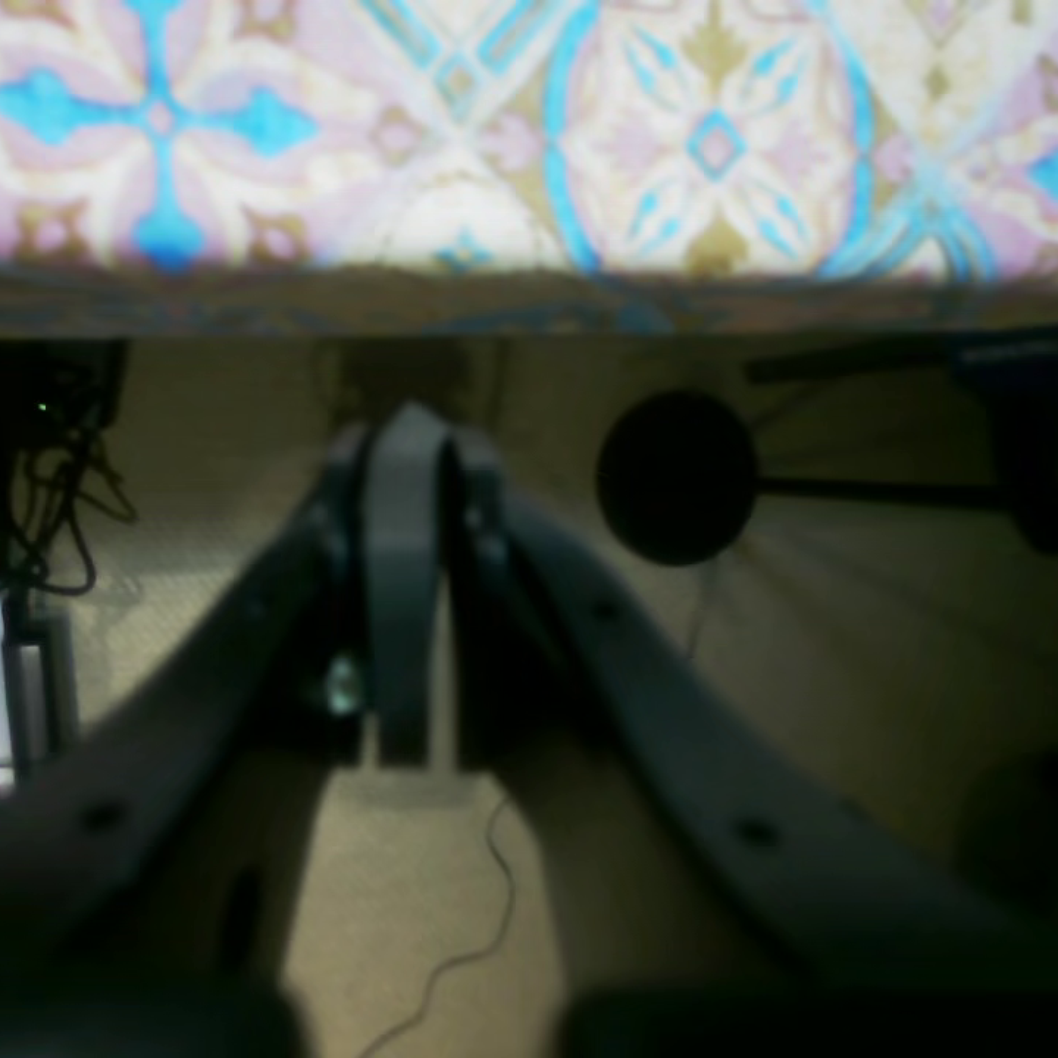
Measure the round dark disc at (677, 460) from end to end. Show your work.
Actual size ≈ 22.2 cm
Opposite edges: (677, 391), (677, 565)
Apparent size = 565 - 391 = 174 px
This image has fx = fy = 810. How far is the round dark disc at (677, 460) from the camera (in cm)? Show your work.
Depth = focal length * actual size / apparent size = 810 * 22.2 / 174 = 103.3 cm
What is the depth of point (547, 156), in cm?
17.8
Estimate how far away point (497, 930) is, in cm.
108.2
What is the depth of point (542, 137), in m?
0.18
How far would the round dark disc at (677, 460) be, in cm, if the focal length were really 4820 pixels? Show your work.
Depth = focal length * actual size / apparent size = 4820 * 22.2 / 174 = 615.0 cm
